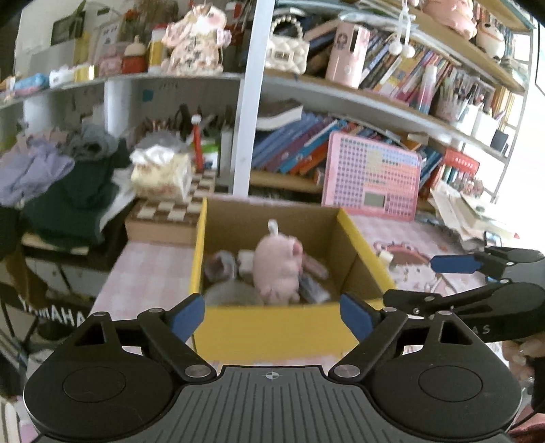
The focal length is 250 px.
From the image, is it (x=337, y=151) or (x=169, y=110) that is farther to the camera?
(x=169, y=110)

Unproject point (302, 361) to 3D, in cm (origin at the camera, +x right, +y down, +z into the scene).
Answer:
(3.9, 17.0, 31.1)

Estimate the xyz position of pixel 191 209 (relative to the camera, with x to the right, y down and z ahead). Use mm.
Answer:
(-162, -51, 485)

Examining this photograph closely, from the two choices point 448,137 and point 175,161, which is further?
point 448,137

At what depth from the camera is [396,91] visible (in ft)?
1.932

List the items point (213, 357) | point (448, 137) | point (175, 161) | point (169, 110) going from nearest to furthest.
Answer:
point (213, 357) → point (175, 161) → point (169, 110) → point (448, 137)

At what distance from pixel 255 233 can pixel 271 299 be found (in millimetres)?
134

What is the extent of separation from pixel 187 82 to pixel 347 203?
665 mm

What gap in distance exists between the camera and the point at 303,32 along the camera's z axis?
1.544 ft

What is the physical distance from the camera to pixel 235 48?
52.6cm

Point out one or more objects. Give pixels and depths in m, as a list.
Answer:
- pink plush pig (278, 262): 0.349 m
- pink frog-like toy (405, 256): 0.560 m
- yellow cardboard box (273, 327): 0.255 m

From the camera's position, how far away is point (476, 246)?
57.6 cm

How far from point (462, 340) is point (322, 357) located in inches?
11.28

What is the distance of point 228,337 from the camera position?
10.12 inches

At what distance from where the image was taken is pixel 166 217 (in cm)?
45.0

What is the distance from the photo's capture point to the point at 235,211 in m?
0.408

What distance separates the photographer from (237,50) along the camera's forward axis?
1.748 feet

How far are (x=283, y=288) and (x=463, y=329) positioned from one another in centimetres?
28.4
